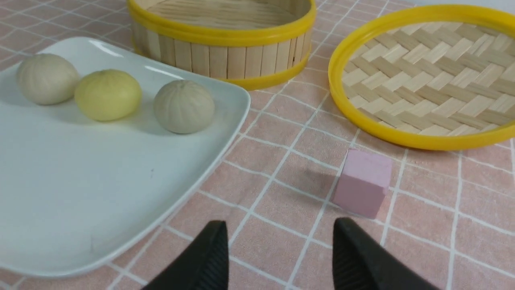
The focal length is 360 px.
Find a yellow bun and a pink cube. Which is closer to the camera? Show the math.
Yellow bun: at (108, 91), depth: about 31.2 cm
Pink cube: at (363, 182), depth: about 26.5 cm
Depths: 26.5 < 31.2
Closer: pink cube
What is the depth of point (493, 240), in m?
0.277
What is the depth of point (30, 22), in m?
0.479
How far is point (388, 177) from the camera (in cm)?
26.9
